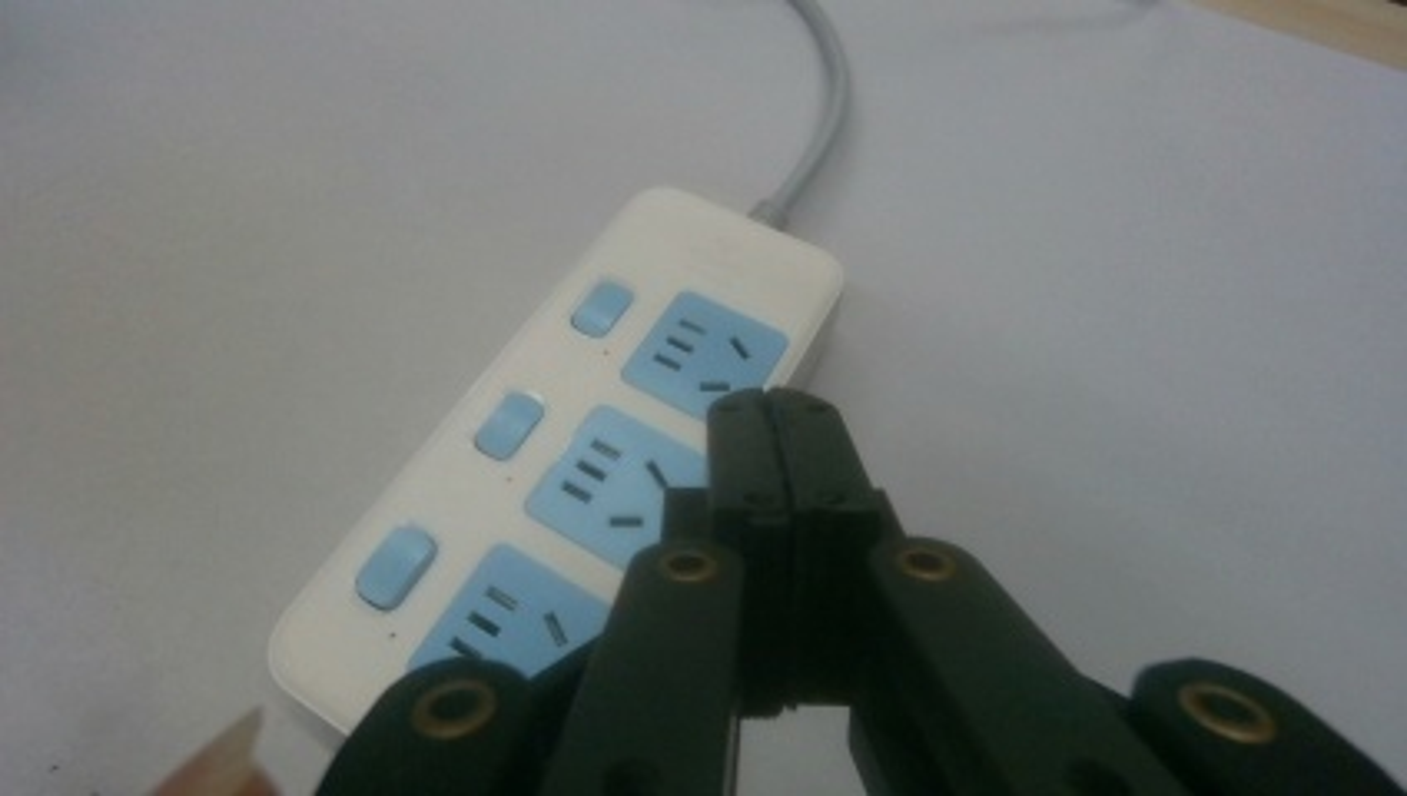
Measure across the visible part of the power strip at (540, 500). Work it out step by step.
Physical size ≈ 16.2 cm
Opposite edges: (349, 729), (767, 231)
Apparent size = √((767 − 349)² + (729 − 231)²) = 650 px
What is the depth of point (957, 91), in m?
0.287
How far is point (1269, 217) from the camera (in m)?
0.259
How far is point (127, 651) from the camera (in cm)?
18.2
